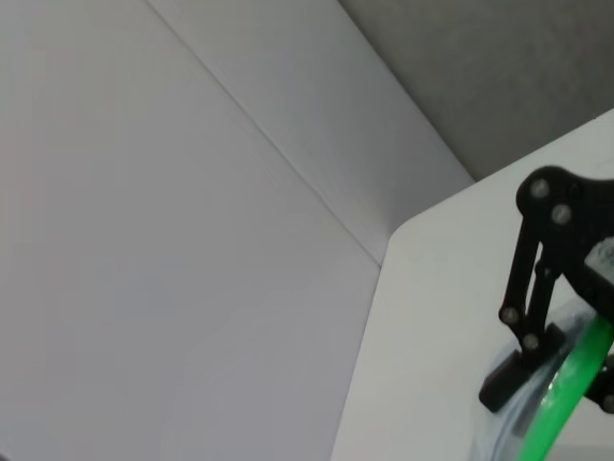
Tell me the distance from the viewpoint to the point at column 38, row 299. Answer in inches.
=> 15.1 inches
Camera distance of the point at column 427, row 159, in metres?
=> 0.913 metres
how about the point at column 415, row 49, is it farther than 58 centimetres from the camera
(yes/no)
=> yes
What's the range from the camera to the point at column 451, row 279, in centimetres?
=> 55.2 centimetres
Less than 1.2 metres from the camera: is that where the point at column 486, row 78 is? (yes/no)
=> yes
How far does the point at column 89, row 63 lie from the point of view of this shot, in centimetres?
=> 50.0 centimetres
